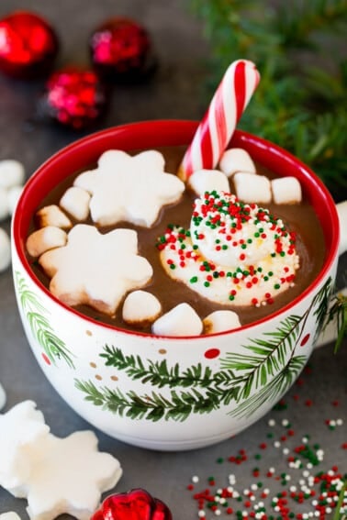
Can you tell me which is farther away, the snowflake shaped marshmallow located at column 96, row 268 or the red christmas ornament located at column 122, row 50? red christmas ornament
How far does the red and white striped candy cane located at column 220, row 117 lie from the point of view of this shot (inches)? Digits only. 17.6
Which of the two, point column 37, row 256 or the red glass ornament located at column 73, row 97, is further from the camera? red glass ornament located at column 73, row 97
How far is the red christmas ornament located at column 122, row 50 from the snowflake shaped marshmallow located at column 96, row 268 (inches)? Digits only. 6.7
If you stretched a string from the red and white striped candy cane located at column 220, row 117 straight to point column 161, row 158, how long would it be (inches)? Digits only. 1.1
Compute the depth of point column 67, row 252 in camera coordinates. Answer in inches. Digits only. 16.8
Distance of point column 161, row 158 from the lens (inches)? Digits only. 18.2
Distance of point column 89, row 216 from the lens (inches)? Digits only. 17.5
